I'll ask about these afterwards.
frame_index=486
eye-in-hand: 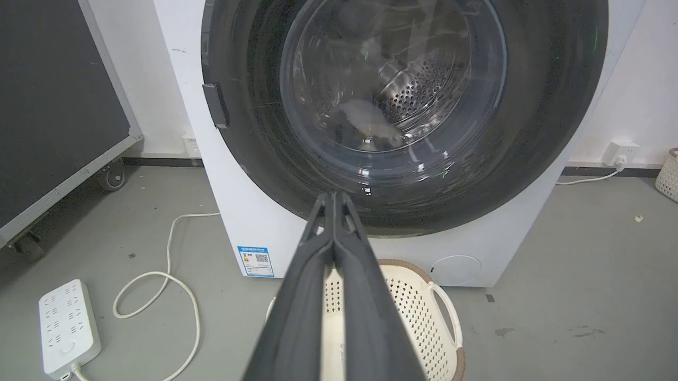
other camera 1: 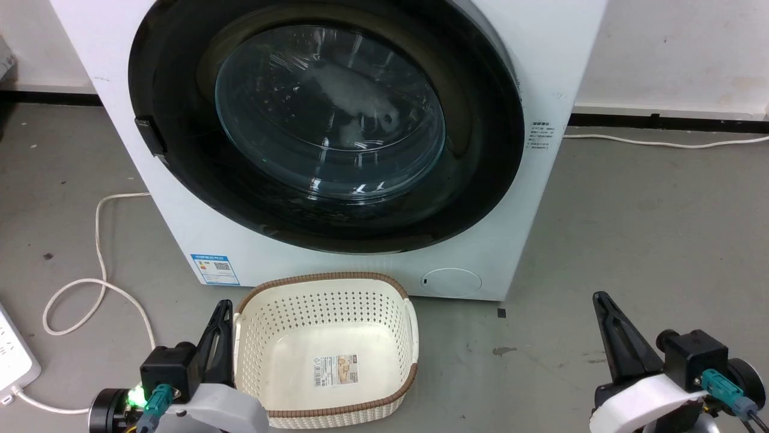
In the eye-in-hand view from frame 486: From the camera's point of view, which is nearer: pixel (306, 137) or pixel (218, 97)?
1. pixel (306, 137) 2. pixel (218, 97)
2.
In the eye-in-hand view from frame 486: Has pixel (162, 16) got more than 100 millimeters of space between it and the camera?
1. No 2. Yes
2.
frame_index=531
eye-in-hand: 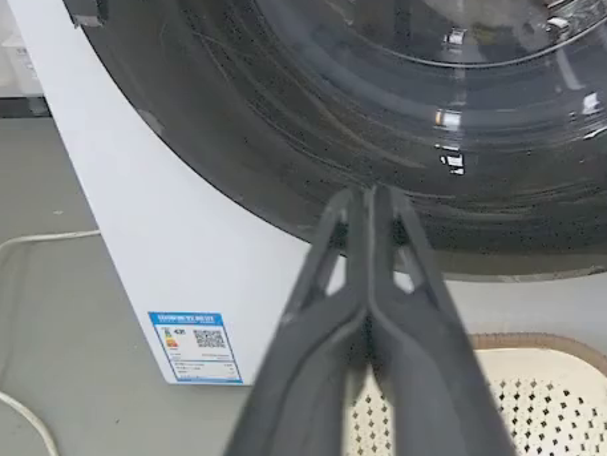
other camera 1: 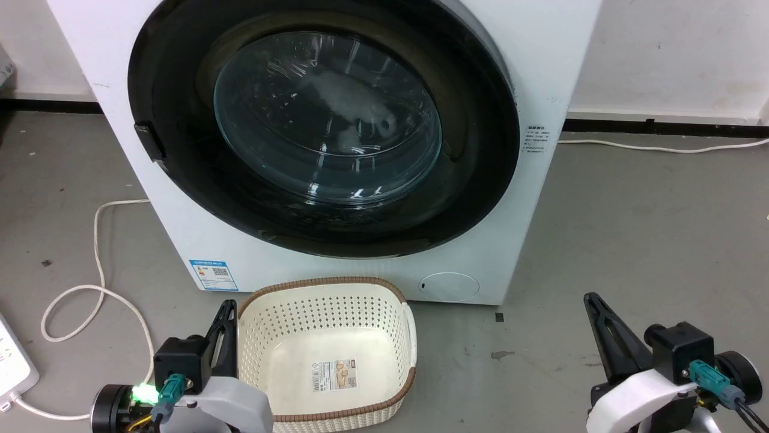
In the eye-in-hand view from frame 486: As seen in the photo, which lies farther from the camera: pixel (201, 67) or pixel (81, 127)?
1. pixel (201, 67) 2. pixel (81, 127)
2.
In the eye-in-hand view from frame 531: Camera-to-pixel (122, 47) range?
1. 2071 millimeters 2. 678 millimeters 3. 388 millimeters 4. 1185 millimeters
3.
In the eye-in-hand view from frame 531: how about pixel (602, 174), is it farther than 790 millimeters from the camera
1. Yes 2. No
2.
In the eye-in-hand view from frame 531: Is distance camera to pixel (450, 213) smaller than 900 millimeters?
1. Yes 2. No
1.
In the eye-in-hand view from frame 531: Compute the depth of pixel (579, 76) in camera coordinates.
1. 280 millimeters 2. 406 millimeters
2.
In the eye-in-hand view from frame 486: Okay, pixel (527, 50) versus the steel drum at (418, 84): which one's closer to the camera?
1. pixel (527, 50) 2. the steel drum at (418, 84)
1.
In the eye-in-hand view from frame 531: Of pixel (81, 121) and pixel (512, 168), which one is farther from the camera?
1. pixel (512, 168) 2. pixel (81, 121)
2.
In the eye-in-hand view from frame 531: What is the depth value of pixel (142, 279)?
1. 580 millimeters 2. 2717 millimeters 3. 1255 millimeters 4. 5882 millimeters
1.
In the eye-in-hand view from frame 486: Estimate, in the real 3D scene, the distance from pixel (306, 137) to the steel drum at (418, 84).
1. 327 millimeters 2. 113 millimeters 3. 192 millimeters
3.
